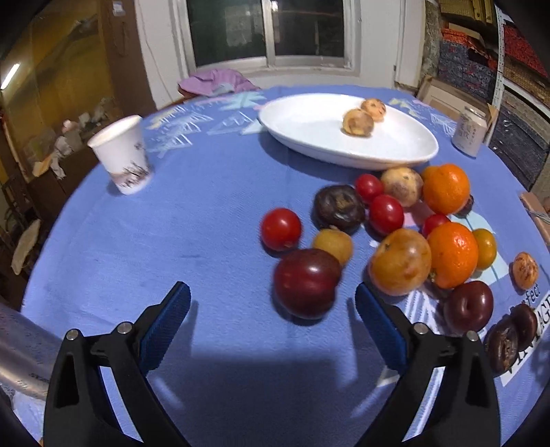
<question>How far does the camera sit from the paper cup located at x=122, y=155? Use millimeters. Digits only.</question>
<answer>187</answer>
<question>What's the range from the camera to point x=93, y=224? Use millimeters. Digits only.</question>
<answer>189</answer>
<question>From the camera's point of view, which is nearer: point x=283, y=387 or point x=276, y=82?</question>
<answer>point x=283, y=387</answer>
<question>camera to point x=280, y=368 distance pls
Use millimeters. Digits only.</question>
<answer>100</answer>
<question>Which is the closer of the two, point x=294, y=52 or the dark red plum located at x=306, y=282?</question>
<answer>dark red plum located at x=306, y=282</answer>
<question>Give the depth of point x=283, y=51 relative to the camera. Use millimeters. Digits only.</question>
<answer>1052</answer>
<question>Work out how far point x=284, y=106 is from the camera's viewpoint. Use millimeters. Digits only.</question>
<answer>306</answer>
